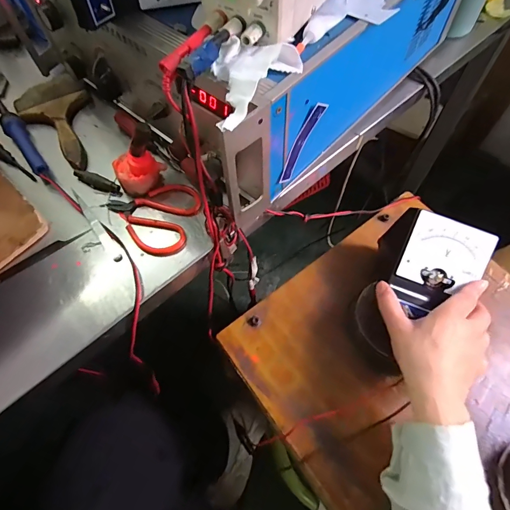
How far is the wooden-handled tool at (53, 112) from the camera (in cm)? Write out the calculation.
Opposite edges: (15, 100), (86, 169)
Physical size across the line of sight ≈ 13.9 cm
Size in pixels = √((86 − 15)² + (169 − 100)²) = 99 px
Focal length ≈ 350 px
Distance from the camera = focal length × physical size ÷ size in pixels = 350 × 13.9 ÷ 99 = 49.1 cm
